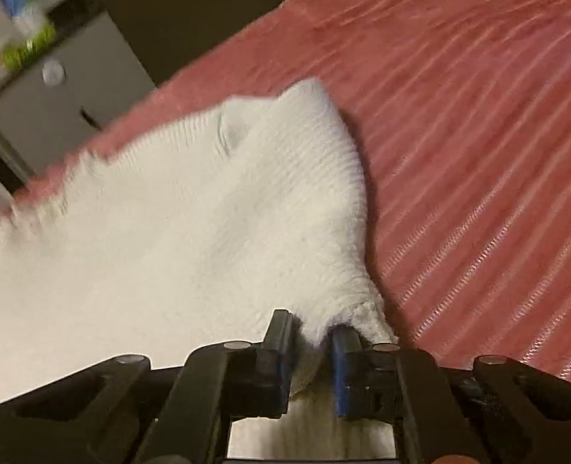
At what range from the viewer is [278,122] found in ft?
0.702

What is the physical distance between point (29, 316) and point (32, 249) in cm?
7.0

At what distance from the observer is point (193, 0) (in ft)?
5.103

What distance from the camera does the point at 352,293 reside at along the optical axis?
0.141 m

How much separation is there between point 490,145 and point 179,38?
1614 mm

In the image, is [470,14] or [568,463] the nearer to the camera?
[568,463]

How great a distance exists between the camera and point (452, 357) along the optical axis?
0.137 meters

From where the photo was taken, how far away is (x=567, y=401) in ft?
0.232

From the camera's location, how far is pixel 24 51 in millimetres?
1153

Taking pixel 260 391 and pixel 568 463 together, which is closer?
pixel 568 463

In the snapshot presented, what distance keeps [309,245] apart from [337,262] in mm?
15

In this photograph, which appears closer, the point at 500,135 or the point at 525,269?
the point at 525,269

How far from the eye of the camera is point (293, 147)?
206 mm

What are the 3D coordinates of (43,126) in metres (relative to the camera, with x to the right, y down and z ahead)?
(-0.625, -0.264, 1.139)

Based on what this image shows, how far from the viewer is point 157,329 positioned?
0.200 metres

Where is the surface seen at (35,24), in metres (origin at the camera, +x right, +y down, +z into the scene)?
(-0.765, -0.613, 1.253)

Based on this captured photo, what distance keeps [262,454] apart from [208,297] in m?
0.078
